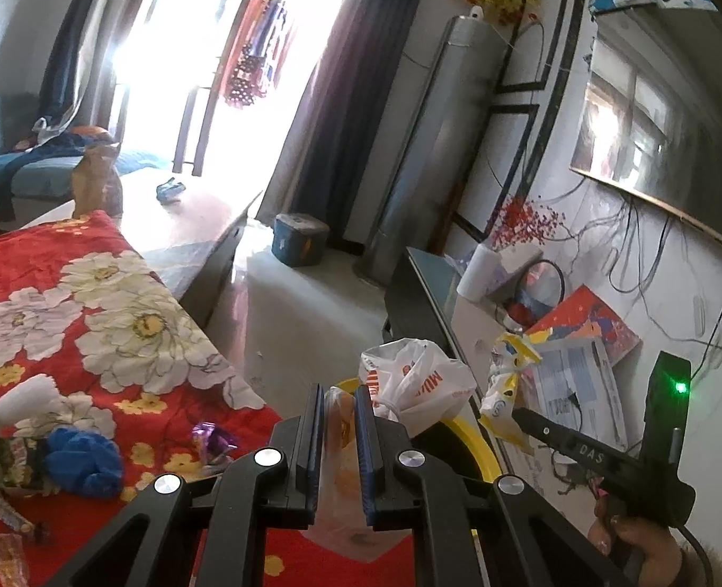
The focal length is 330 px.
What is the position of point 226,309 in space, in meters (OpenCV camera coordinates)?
(-0.579, 0.065, 1.327)

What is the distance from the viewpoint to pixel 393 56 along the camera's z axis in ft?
5.29

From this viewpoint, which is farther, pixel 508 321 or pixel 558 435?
pixel 508 321

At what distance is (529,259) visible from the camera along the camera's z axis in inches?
43.68

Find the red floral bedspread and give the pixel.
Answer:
(51,295)

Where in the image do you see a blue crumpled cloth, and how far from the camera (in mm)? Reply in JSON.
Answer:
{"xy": [82, 462], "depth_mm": 139}

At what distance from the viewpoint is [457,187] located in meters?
1.84

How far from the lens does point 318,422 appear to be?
9.1cm

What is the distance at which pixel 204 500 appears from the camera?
0.06m

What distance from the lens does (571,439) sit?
0.17 m

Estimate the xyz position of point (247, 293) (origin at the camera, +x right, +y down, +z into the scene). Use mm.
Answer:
(-540, -3, 1487)

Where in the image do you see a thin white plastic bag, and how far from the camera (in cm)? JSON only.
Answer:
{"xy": [411, 385], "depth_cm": 15.4}

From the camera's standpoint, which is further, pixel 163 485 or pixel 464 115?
pixel 464 115

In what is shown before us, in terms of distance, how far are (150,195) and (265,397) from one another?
0.91 meters

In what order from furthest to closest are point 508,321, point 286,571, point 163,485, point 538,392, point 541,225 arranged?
point 508,321
point 541,225
point 538,392
point 286,571
point 163,485

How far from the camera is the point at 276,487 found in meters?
0.07

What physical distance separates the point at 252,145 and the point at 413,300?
2027mm

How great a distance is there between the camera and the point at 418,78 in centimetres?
168.0

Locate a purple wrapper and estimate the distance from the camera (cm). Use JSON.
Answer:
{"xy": [212, 438], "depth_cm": 21.1}

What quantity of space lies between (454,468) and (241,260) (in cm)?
161.4

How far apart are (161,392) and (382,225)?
1.76 meters
